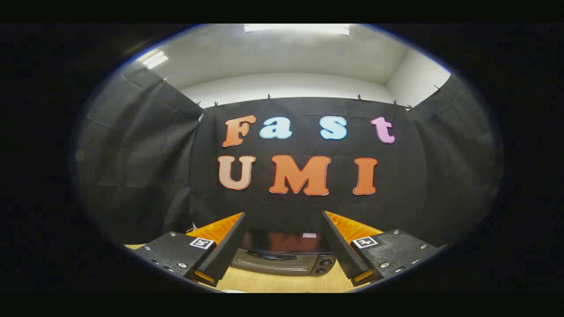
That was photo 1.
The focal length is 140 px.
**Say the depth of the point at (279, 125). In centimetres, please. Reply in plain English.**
92.1 centimetres from the camera.

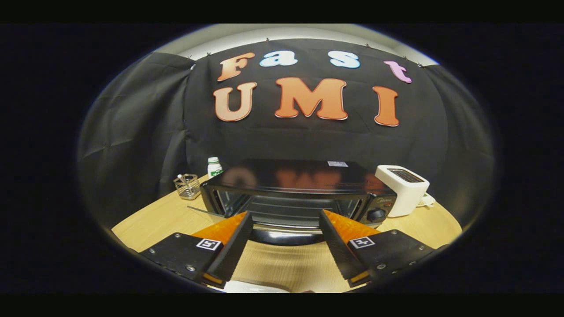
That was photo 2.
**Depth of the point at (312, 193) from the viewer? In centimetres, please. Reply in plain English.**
Looks like 21.9 centimetres.

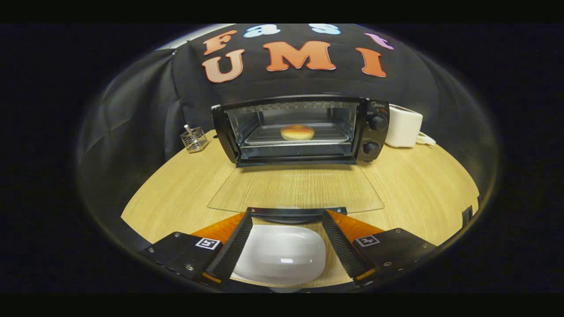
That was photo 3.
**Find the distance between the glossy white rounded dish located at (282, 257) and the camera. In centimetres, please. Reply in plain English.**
It's roughly 16.3 centimetres from the lens.

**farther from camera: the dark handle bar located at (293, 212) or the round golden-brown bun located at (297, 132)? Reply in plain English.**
The round golden-brown bun, it's more distant.

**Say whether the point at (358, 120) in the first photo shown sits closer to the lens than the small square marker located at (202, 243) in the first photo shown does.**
No

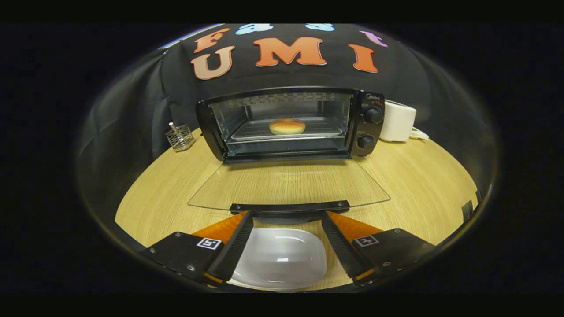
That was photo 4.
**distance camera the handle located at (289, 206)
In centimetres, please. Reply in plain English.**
Its depth is about 19.0 centimetres.

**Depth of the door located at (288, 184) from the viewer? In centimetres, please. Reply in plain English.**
27.5 centimetres or so.

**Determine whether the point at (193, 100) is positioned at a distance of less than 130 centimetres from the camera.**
Yes

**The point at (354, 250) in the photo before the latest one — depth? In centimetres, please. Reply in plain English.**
Close to 6.9 centimetres.

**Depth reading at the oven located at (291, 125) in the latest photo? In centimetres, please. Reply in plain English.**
It's roughly 29.6 centimetres from the lens.

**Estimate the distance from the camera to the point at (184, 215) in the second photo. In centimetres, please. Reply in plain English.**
The camera is 37.7 centimetres from the point at (184, 215) in the second photo.

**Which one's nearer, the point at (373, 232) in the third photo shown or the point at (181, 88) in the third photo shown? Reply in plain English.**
The point at (373, 232) in the third photo shown is nearer the lens.

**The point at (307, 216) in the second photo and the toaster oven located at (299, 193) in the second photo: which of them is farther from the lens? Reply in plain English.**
The more distant is the point at (307, 216) in the second photo.

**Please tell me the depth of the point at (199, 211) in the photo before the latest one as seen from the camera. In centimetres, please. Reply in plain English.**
Close to 25.9 centimetres.

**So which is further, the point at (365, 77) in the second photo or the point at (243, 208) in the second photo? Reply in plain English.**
The point at (365, 77) in the second photo sits farther back.

